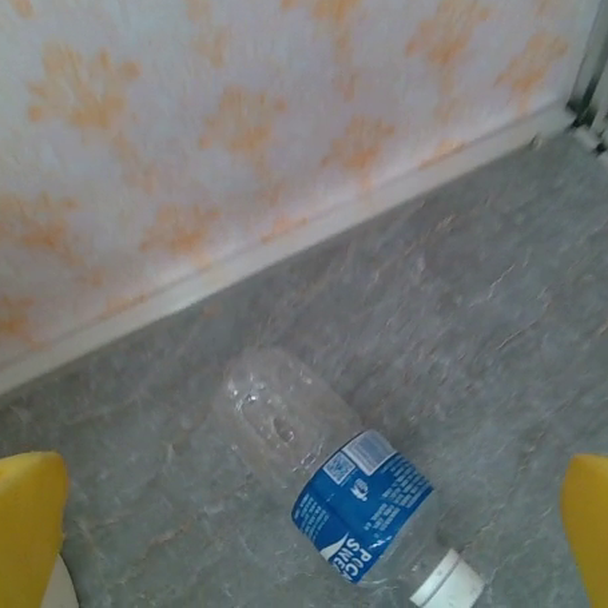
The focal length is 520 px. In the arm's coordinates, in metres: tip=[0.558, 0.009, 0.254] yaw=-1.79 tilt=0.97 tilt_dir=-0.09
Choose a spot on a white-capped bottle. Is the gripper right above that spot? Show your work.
White-capped bottle: at (360, 501)
Where the gripper would land: (387, 534)
Gap right in the image ≈ -0.012 m
Gap up in the image ≈ 0.015 m
Image right, in the arm's axes = (cos(yaw), sin(yaw)) = (cos(-1.79), sin(-1.79)) = (-0.217, -0.976)
Image up, in the arm's axes = (-sin(yaw), cos(yaw)) = (0.976, -0.217)
Move = gap right · image right + gap up · image up = -0.012 · (-0.217, -0.976) + 0.015 · (0.976, -0.217) = (0.017, 0.008) m
New position = tip + move = (0.558, 0.009) + (0.017, 0.008) = (0.575, 0.017) m
Length of the move = √(0.017² + 0.008²) = 0.019 m
Lined up (within 0.02 m)? 0.019 < 0.02, so yes
